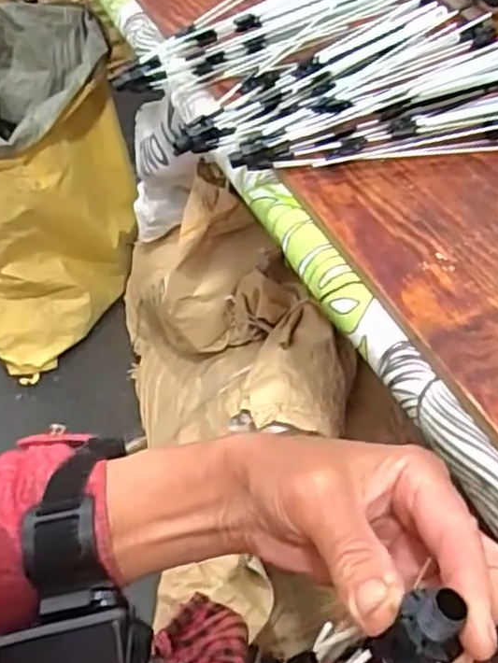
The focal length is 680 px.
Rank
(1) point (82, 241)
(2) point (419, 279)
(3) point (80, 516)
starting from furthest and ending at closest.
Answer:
(1) point (82, 241), (2) point (419, 279), (3) point (80, 516)

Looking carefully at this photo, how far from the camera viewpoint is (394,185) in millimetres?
535

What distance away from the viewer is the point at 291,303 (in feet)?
2.927

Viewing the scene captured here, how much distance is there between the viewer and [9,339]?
4.772 feet

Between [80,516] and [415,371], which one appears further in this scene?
[415,371]

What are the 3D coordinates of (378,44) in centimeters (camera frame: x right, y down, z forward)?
(12.4, -27.6, 62.1)

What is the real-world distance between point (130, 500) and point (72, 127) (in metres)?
1.058

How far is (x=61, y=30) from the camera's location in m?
1.343

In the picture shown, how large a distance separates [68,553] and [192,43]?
51.0cm

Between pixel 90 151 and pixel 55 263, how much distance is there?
9.53 inches

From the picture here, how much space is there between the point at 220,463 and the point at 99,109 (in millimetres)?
1204

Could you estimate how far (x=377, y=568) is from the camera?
252 millimetres

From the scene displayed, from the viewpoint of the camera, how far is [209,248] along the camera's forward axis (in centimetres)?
92.1

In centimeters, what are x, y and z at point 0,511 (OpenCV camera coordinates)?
(-11.9, 8.5, 34.4)

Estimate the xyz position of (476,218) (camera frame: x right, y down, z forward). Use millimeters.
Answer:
(171, -85, 495)

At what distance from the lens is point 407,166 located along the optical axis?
21.41 inches

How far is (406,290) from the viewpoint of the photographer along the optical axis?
45.2 centimetres

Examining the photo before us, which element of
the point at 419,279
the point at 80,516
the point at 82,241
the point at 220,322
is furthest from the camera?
the point at 82,241

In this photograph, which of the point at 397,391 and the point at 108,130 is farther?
the point at 108,130

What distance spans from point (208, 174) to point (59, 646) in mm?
650

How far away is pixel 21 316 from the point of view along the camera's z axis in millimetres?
1459

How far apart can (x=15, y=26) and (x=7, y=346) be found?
0.641m

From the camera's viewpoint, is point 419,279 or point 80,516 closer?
point 80,516
